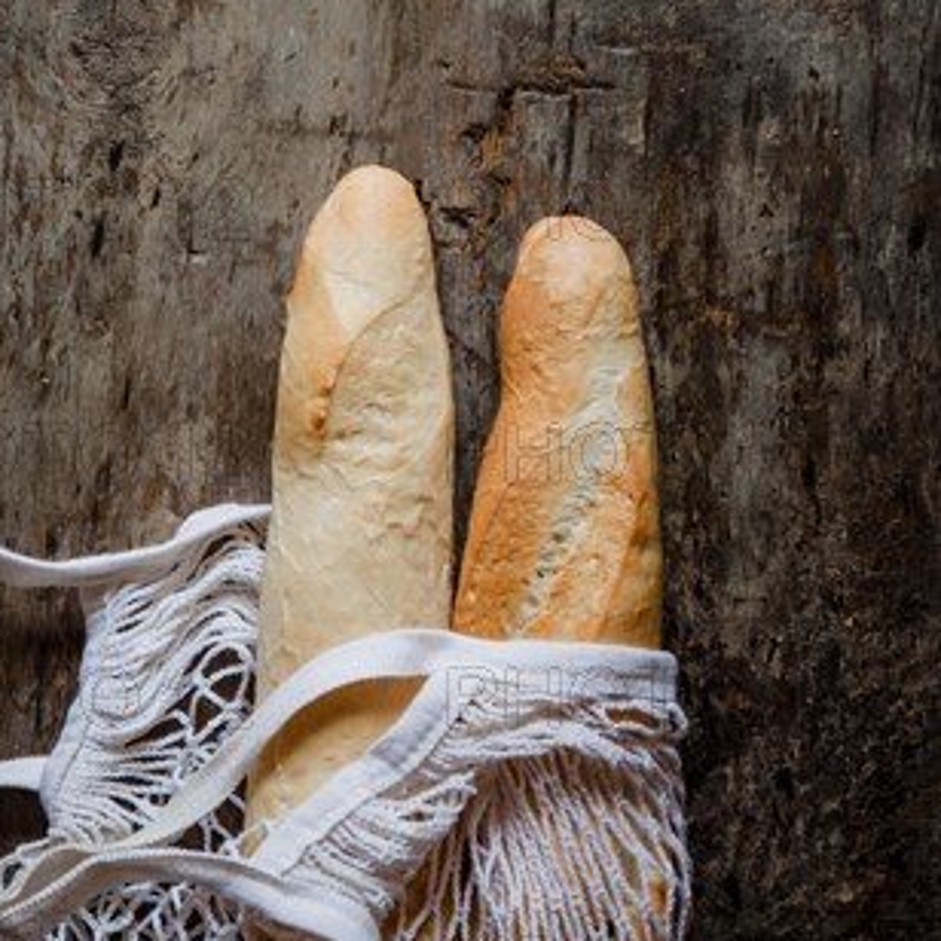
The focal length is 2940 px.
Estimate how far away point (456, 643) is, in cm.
97.5
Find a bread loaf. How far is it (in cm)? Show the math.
Location: (566, 456)
Edge pixels: (560, 637), (578, 221)
Apparent size = √((578 − 560)² + (637 − 221)²) = 416 px
Physical size ≈ 14.1 cm
Depth = focal length × physical size / apparent size = 2940 × 14.1 / 416 = 99.6 cm
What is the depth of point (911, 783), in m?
1.05
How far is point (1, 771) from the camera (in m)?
1.04
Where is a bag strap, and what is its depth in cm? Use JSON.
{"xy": [358, 777], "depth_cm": 96.6}
